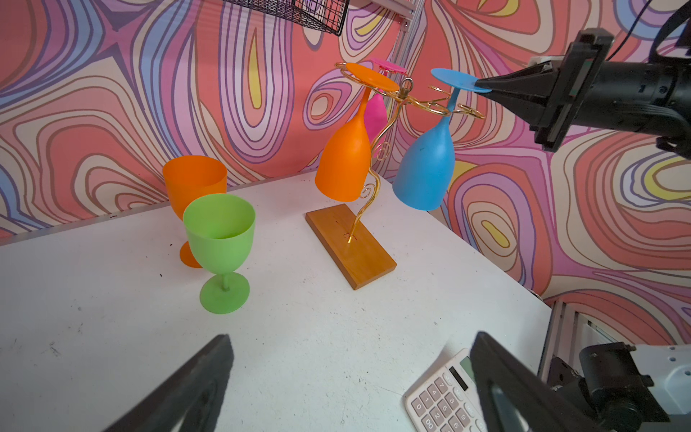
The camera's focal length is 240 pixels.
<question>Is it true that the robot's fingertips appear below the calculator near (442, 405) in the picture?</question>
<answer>No.</answer>
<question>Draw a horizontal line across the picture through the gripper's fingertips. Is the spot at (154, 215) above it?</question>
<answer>Yes.</answer>
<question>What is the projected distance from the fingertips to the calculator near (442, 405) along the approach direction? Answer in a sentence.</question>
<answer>In the gripper's forward direction, the gap from the tips to the calculator near (442, 405) measures 13.6 cm.</answer>
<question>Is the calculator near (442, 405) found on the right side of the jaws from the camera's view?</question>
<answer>Yes</answer>
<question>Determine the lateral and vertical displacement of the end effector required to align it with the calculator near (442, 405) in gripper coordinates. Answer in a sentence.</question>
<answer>The sideways and vertical offset from the gripper's axis to the calculator near (442, 405) is 14.3 cm right and 31.1 cm down.</answer>
